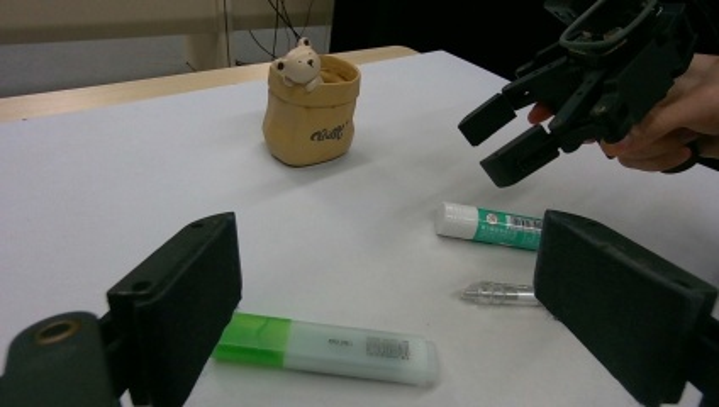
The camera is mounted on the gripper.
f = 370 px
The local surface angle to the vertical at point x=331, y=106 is 2°.
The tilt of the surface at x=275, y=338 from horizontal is 4°.
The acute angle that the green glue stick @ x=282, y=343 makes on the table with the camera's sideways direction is 3°.
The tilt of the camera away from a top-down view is 50°.
